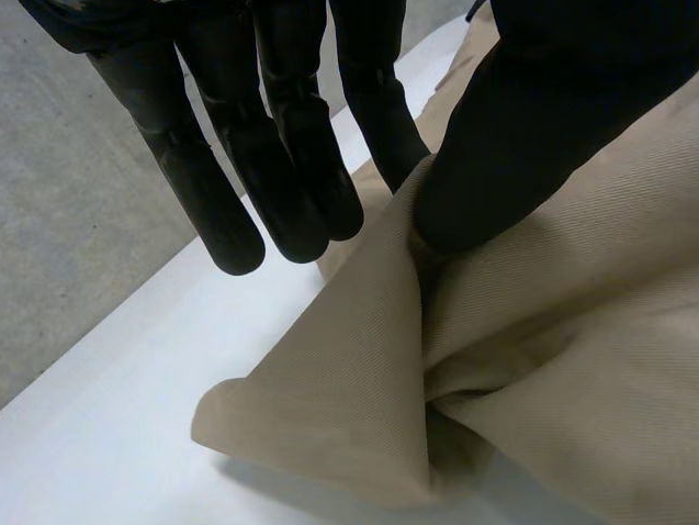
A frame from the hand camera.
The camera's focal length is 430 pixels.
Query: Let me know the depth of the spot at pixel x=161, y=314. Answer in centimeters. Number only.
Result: 42.5
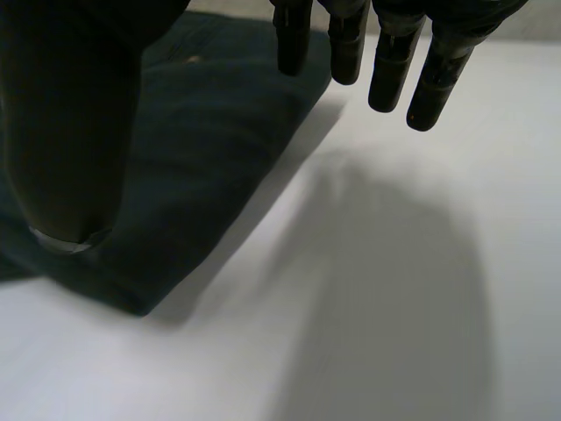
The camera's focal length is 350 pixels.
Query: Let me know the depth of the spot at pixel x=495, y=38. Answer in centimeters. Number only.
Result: 56.4
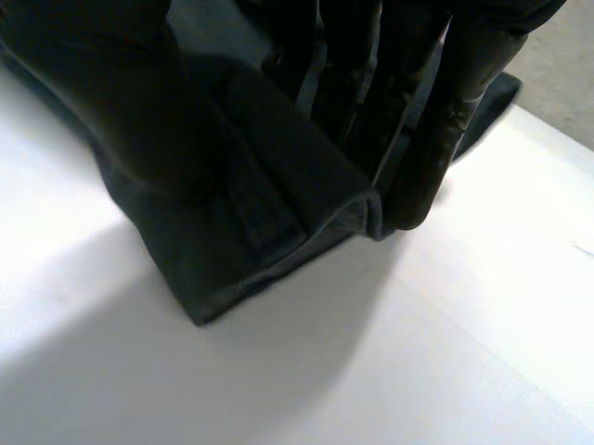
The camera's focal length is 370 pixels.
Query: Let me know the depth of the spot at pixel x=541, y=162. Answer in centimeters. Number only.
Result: 37.6
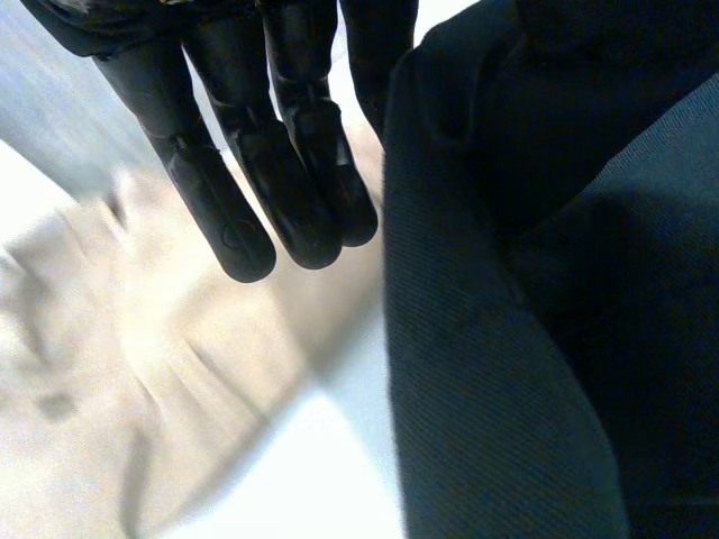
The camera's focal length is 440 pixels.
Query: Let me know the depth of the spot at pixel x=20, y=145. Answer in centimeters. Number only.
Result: 52.8
